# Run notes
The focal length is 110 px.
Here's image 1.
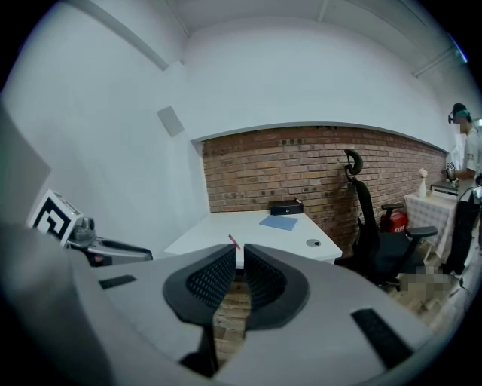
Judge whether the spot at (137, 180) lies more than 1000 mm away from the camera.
no
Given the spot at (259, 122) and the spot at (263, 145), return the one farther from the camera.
spot at (263, 145)
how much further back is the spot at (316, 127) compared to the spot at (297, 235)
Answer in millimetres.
285
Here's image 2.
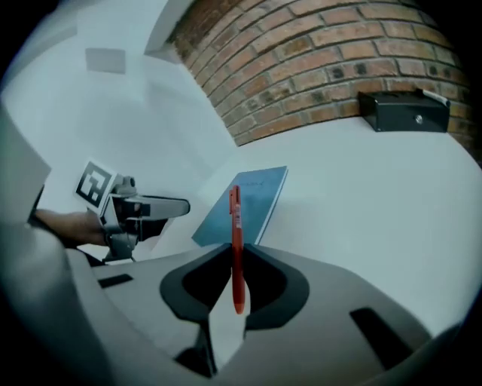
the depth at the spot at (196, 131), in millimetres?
445
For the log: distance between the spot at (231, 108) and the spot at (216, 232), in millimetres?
506
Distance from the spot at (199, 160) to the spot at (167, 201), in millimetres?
348
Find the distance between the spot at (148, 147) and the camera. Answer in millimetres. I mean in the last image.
360
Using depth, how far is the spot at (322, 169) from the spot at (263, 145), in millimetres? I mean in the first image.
545
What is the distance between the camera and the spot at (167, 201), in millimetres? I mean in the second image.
159
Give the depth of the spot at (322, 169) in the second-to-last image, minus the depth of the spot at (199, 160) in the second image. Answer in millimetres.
371
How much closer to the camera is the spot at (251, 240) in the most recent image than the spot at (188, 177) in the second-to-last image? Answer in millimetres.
684
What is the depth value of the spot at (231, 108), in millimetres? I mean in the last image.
448
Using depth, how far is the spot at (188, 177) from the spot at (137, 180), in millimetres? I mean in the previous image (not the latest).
361
